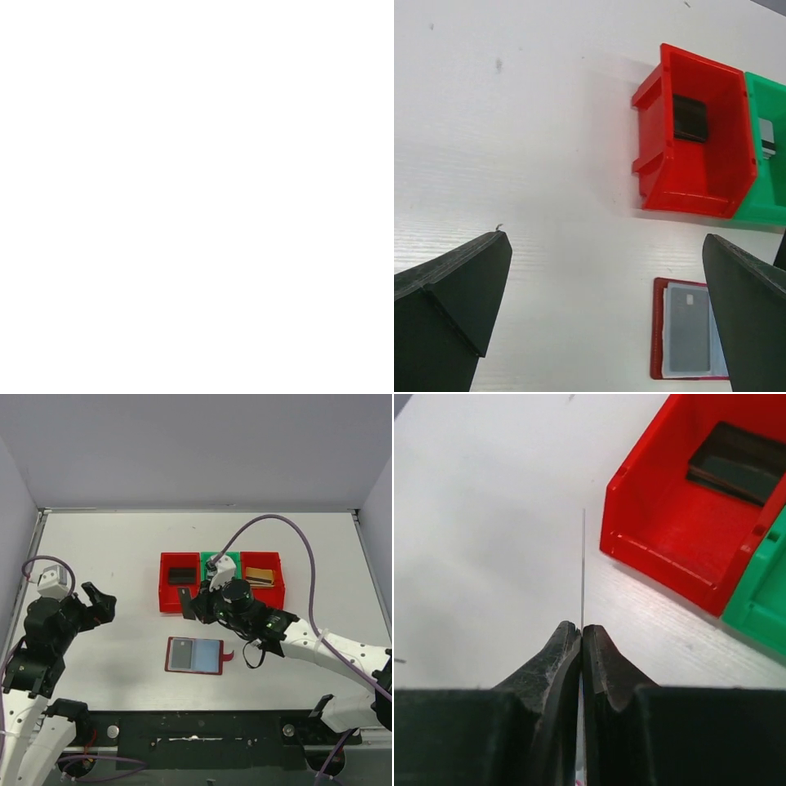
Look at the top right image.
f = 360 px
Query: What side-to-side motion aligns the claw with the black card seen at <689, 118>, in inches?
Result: Right 3.8 inches
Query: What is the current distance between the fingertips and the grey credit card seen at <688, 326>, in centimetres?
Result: 28.3 centimetres
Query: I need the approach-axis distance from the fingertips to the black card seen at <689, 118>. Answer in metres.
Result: 0.293 metres
